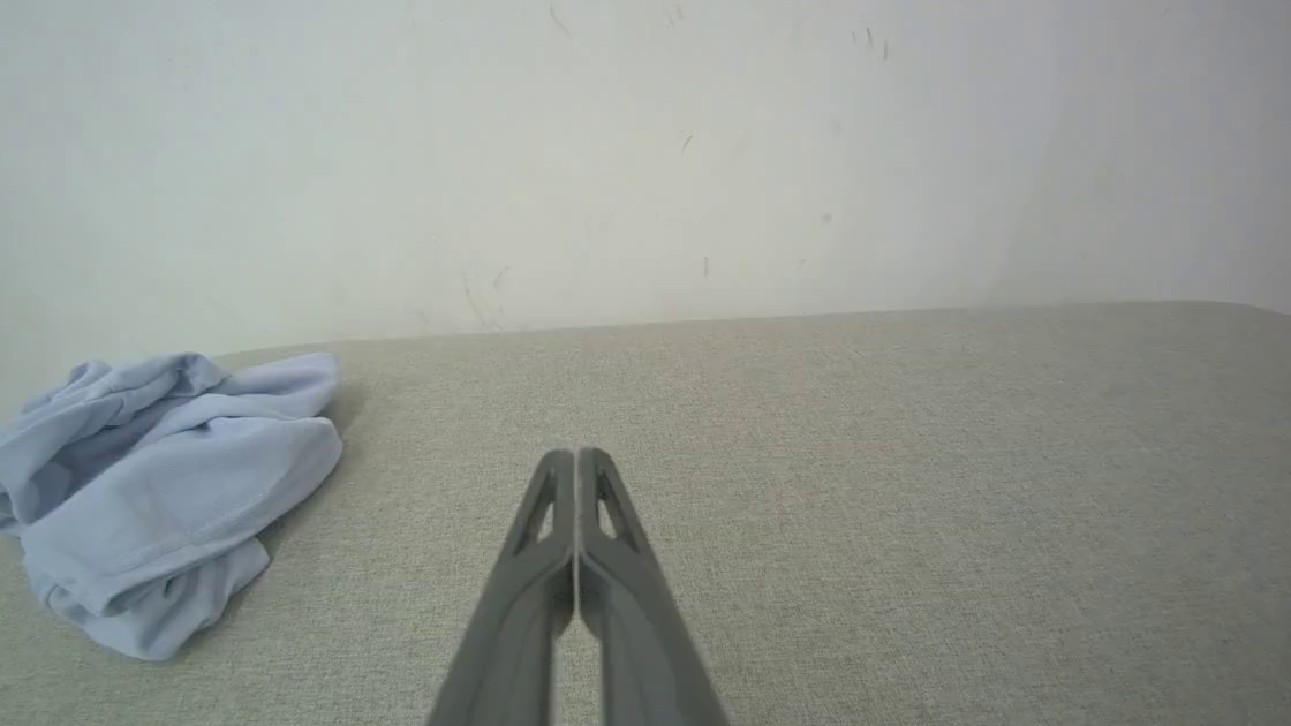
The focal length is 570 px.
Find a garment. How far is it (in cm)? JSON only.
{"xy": [151, 462], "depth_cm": 26.0}
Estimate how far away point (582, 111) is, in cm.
53.5
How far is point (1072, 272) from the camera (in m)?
0.645
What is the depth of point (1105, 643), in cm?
22.7
